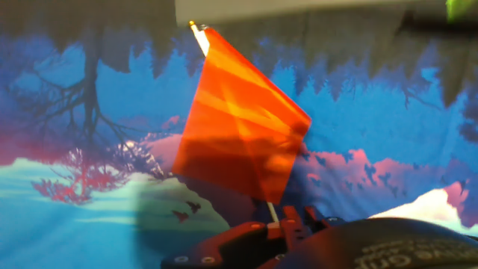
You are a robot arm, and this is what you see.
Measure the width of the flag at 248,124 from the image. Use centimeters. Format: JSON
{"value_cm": 14.1}
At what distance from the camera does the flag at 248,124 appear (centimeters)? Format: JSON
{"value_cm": 40.9}
